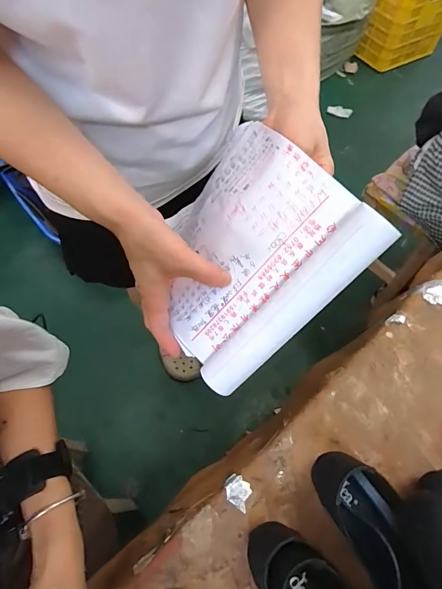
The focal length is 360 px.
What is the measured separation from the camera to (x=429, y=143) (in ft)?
2.619

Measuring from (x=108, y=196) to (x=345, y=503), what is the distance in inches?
15.92

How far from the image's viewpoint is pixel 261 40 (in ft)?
1.168

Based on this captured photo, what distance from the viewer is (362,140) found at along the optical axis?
1894mm

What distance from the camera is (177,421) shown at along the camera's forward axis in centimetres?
110.3

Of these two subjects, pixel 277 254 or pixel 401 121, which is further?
pixel 401 121

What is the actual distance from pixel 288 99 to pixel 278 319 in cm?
21.2

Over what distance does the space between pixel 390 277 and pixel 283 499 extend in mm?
827

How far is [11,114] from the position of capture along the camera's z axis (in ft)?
0.976

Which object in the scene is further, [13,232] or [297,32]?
[13,232]

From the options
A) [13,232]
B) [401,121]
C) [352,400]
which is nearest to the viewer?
[352,400]

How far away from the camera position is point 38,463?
0.986ft

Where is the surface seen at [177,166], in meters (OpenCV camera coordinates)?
(-0.057, -0.168, 0.465)

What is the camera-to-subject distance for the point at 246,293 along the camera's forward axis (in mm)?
336

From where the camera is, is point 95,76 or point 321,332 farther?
point 321,332

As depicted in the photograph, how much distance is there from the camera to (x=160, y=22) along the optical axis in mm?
280

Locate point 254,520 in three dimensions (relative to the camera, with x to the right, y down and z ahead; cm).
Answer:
(3.8, 26.1, 41.0)

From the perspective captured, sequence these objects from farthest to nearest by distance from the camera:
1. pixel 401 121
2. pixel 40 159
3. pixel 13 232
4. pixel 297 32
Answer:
pixel 401 121
pixel 13 232
pixel 297 32
pixel 40 159

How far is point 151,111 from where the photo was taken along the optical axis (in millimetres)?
370

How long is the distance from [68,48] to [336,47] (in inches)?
79.48

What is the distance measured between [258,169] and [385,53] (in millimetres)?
2224

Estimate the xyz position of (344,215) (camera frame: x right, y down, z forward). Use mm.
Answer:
(101, -65, 292)

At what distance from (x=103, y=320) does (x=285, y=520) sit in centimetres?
102.7
